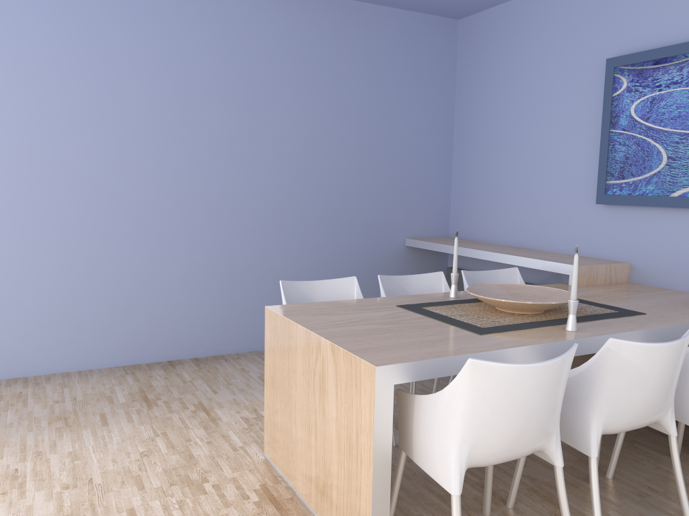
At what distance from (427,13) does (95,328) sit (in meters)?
3.54

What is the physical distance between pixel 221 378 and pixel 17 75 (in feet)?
7.42

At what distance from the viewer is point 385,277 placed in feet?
10.9

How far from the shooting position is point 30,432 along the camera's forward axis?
3016 millimetres

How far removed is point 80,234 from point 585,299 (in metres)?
3.11

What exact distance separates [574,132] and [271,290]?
2.44 m

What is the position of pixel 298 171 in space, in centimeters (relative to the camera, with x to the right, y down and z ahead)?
(-35, -66, 456)

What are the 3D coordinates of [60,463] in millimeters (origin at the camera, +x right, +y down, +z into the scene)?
(-1280, 928, 2686)

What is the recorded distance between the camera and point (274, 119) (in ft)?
14.5

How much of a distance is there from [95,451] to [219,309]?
1688mm

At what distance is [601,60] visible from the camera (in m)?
3.83

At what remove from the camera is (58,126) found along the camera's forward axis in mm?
3774

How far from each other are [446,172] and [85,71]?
293 cm

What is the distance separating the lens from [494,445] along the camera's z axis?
1798mm

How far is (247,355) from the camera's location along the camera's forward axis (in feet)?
14.6

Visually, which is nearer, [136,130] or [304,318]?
[304,318]

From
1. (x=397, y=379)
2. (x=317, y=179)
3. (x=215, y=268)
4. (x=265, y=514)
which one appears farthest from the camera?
(x=317, y=179)

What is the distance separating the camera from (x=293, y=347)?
2.45 meters

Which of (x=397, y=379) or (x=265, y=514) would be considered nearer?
(x=397, y=379)

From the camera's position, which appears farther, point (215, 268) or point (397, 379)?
point (215, 268)

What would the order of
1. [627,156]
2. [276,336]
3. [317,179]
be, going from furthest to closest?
[317,179] → [627,156] → [276,336]

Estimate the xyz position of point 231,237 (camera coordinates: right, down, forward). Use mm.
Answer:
(-827, -151, 4377)

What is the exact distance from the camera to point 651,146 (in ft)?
11.4
